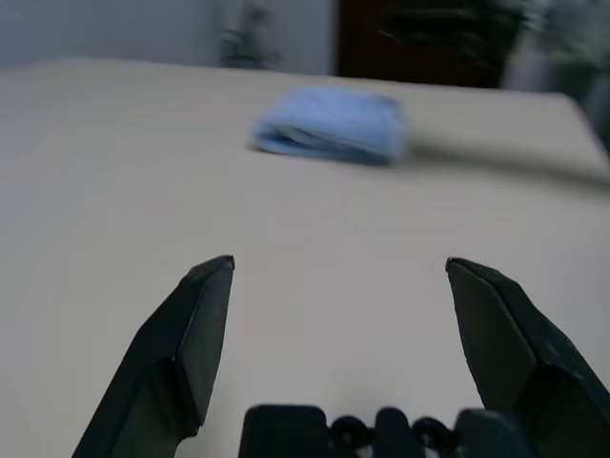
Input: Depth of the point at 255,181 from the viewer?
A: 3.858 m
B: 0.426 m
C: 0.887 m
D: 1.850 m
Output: B
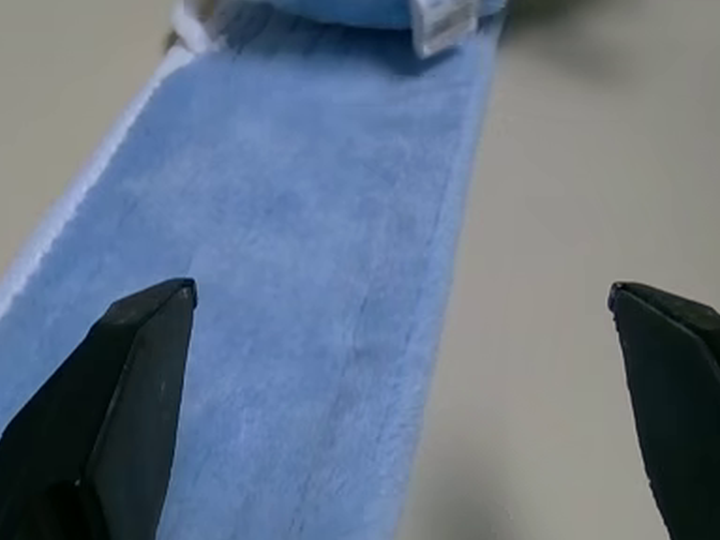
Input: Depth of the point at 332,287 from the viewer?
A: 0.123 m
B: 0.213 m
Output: B
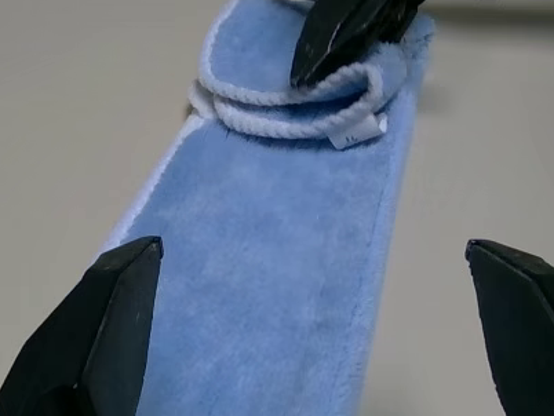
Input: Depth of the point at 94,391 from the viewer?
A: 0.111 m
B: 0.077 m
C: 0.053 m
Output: B
